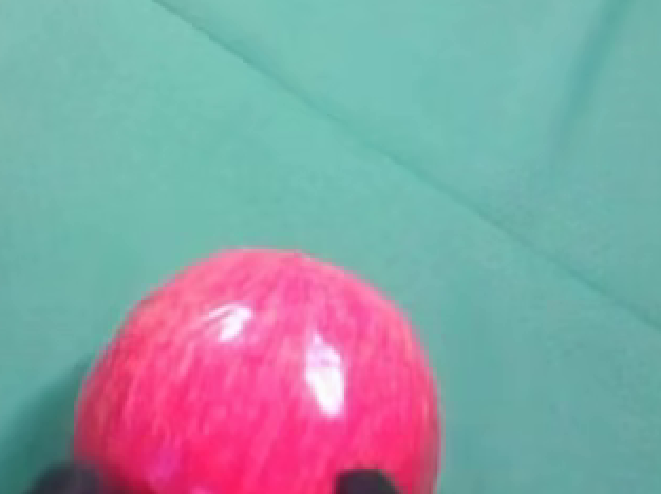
How far away does pixel (81, 275) sit from the point where this was shot?
A. 11.3 inches
B. 53.6 inches
C. 24.7 inches
D. 116.5 inches
A. 11.3 inches

Compute the depth of pixel (72, 136) in camera coordinates.
A. 7.2 inches
B. 12.0 inches
B. 12.0 inches

Let me know the depth of pixel (1, 51).
A. 12.2 inches
B. 25.7 inches
A. 12.2 inches

Camera distance of pixel (360, 148)?
A. 21.3 inches
B. 12.7 inches
B. 12.7 inches

